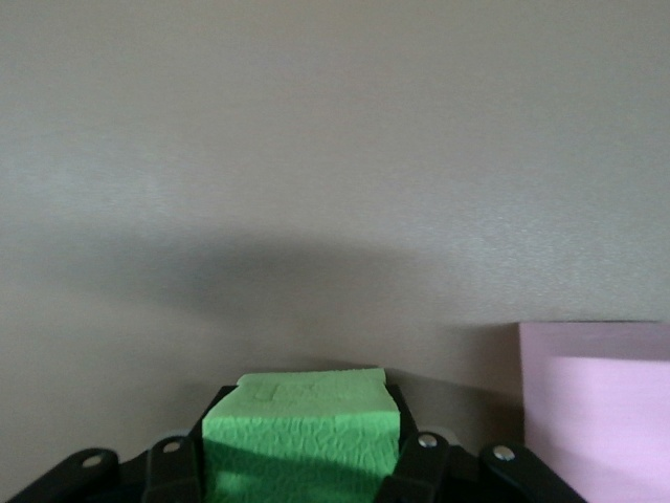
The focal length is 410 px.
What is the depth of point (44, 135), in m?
0.199
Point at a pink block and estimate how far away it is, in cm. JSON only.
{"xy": [597, 377], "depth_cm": 11.0}
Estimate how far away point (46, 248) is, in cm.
19.7
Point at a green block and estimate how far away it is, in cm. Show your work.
Pixel: (298, 437)
Edge pixels: (203, 435), (398, 435)
Apparent span = 398 - 203 = 195 px
Actual span ≈ 5.7 cm
Depth = focal length · actual span / apparent span = 410 · 5.7 / 195 = 12.0 cm
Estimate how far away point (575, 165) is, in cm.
16.9
